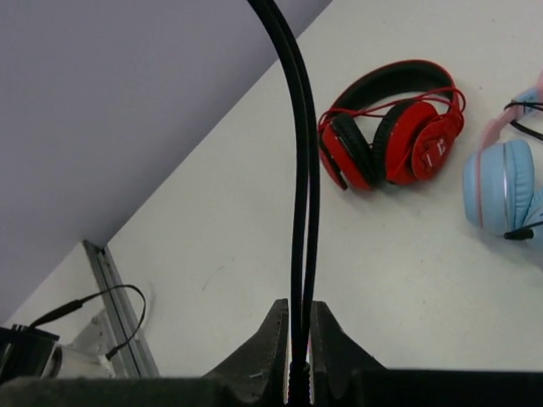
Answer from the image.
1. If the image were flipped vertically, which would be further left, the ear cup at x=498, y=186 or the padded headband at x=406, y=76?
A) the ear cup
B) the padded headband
B) the padded headband
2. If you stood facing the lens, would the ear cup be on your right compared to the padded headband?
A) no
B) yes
A) no
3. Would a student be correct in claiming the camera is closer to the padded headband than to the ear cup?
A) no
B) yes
A) no
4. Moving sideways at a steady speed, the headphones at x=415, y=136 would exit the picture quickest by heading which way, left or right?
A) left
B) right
B) right
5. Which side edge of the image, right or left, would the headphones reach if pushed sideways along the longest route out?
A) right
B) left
B) left
